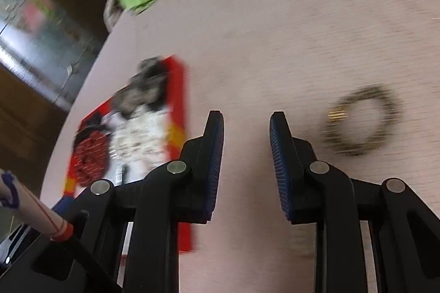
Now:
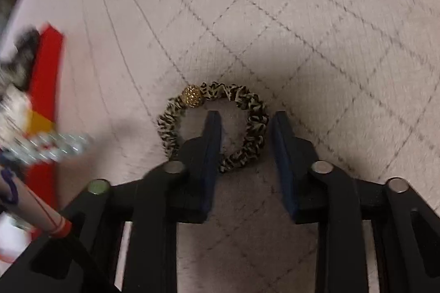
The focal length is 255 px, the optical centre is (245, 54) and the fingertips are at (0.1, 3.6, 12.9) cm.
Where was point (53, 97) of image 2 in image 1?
[182, 116]
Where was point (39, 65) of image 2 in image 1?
[172, 88]
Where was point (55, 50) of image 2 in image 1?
[180, 77]
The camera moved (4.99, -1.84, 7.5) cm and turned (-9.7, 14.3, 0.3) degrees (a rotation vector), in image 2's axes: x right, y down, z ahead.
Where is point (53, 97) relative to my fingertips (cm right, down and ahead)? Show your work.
In image 1: (182, 116)
Lens distortion: too large to triangulate
Estimated depth ≈ 20.6 cm
Right of the camera ≈ -19.8 cm
Down from the camera ≈ 4.5 cm
Offset = (right, down, depth) - fingertips = (-19.8, 4.5, 20.6) - (0.1, 3.6, 12.9) = (-19.9, 0.9, 7.7) cm
Between the fingers? no
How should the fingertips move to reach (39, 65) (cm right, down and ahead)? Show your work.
In image 1: (172, 88)
Lens distortion: too large to triangulate
Estimated depth ≈ 20.1 cm
Right of the camera ≈ -21.4 cm
Down from the camera ≈ 1.2 cm
Offset = (right, down, depth) - fingertips = (-21.4, 1.2, 20.1) - (0.1, 3.6, 12.9) = (-21.5, -2.4, 7.2) cm
Between the fingers? no
